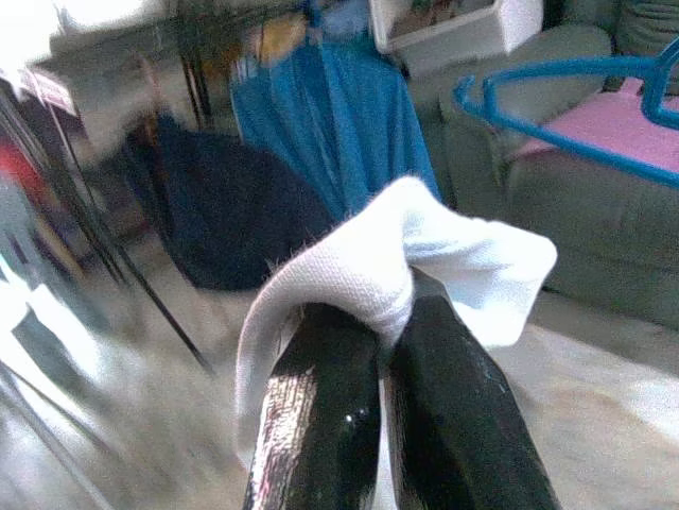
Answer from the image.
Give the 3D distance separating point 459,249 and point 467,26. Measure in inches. Just about 44.8 inches.
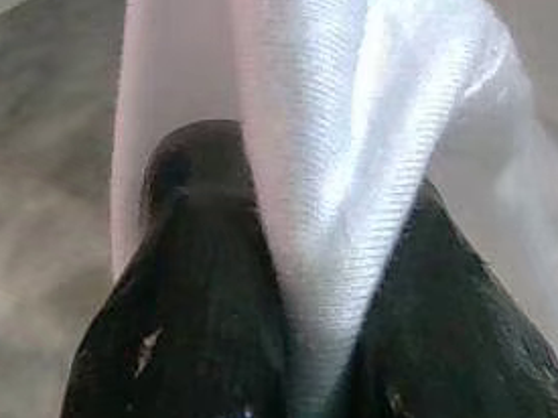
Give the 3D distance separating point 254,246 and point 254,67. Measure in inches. Just about 0.6 inches.
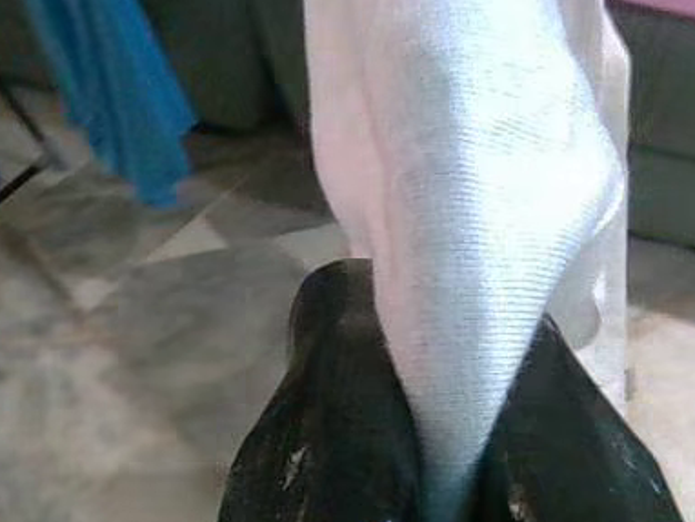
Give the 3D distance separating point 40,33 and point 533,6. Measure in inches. Just about 38.6 inches.
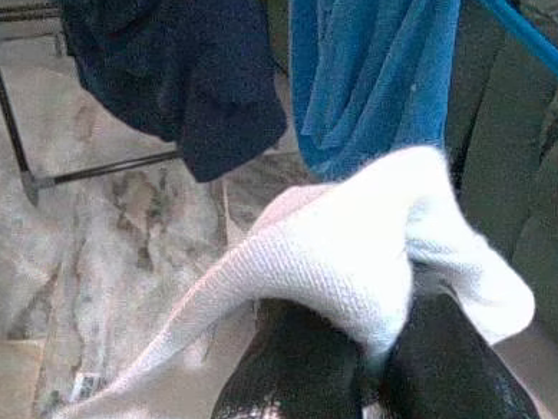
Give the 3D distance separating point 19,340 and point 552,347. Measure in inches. Just about 34.9 inches.
